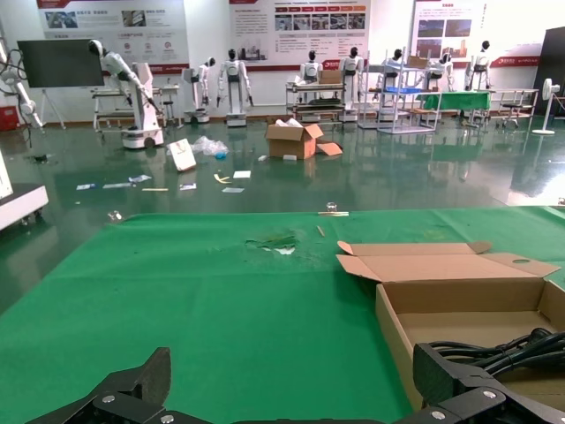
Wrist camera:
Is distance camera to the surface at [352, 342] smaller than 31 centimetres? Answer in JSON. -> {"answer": false}
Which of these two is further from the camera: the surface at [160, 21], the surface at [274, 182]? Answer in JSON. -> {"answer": "surface at [160, 21]"}
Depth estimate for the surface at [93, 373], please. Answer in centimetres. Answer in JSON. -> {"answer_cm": 38.0}
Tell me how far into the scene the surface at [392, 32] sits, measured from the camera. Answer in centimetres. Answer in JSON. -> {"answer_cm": 539.3}
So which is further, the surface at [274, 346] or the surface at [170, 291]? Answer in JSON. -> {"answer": "surface at [170, 291]"}
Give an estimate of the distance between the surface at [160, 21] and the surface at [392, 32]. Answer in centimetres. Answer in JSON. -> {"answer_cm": 355.4}
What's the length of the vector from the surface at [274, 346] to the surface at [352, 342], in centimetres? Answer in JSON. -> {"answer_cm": 9.5}
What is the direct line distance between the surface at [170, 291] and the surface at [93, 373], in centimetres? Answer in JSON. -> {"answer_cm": 16.1}
